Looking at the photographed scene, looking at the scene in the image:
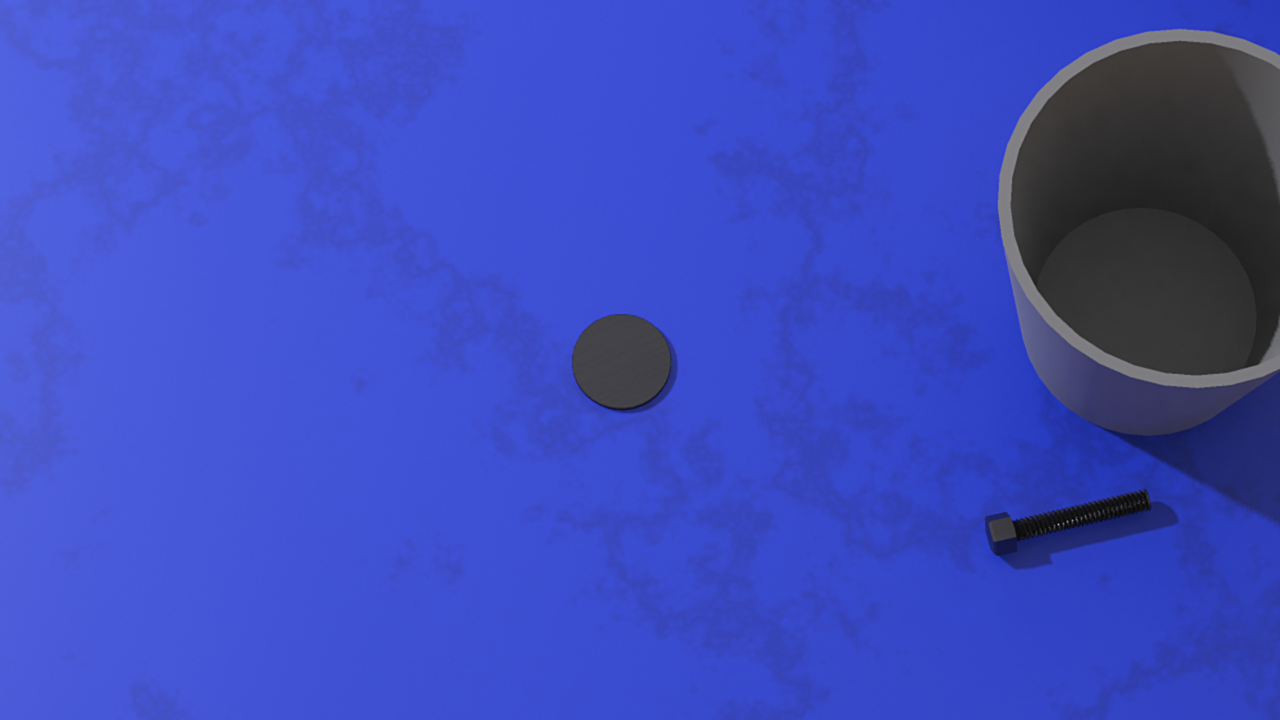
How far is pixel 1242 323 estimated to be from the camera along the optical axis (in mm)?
1034

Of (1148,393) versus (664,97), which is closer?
(1148,393)

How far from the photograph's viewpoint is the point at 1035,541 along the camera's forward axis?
3.348ft

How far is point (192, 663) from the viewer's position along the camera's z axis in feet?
3.31

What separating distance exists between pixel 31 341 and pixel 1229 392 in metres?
0.31

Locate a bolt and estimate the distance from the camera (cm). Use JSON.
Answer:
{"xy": [1058, 520], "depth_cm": 101.5}

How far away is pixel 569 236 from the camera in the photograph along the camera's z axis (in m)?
1.04

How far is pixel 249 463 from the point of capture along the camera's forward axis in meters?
1.02

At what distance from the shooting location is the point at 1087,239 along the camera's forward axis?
3.415 feet

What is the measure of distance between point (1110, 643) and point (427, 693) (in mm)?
173

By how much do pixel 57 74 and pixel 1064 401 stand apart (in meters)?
0.28

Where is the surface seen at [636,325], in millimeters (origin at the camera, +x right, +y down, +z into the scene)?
(-1, -9, 1035)

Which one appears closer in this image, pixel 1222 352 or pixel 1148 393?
pixel 1148 393

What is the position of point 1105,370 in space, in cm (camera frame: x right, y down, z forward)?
(11.0, 0.2, 95.1)

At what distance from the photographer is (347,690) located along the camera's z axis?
39.67 inches

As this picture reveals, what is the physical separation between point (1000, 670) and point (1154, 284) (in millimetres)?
110

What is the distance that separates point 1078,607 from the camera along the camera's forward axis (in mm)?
1015
